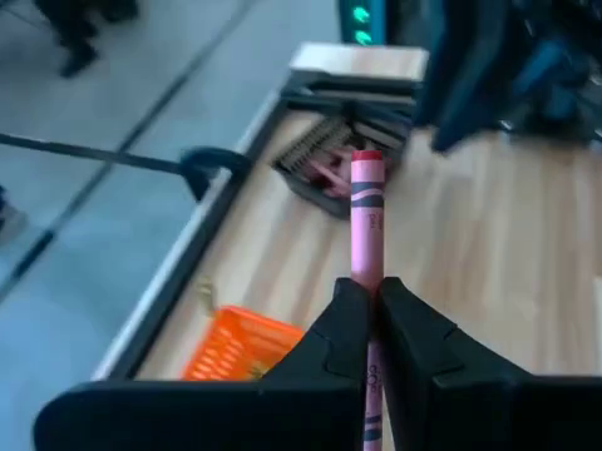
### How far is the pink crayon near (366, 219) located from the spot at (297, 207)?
approx. 15.7 inches

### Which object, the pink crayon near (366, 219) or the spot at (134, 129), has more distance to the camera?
the spot at (134, 129)

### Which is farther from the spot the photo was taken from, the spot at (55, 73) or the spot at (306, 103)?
the spot at (55, 73)

